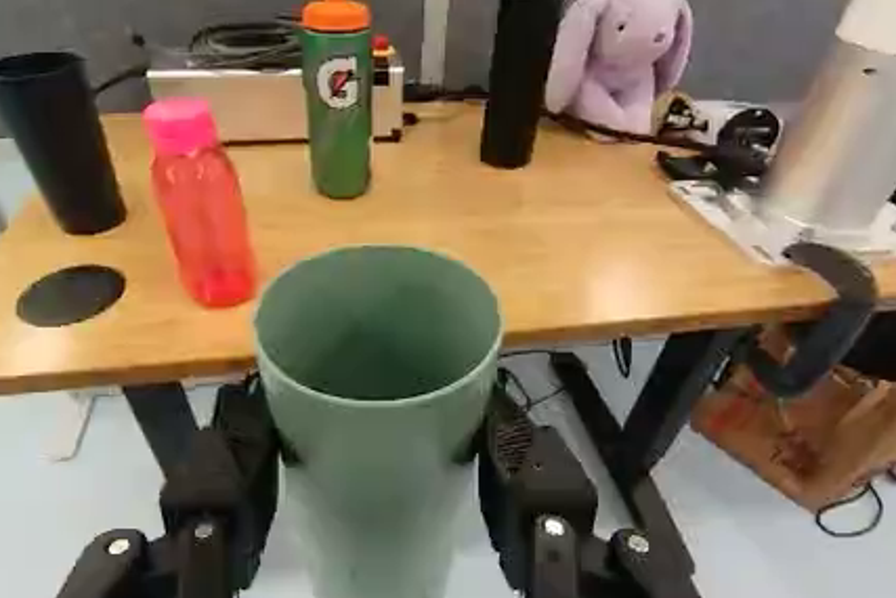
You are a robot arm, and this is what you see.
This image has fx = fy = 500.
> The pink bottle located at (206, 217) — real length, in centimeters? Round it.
Somewhere around 17cm.
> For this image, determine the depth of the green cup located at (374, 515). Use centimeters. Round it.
It's 16cm away.
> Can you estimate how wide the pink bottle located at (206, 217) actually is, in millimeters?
I'd say 65mm.
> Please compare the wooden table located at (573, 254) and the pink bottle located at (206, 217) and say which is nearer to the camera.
I'd say the pink bottle.
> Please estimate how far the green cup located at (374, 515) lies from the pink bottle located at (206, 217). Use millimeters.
It's about 308mm.
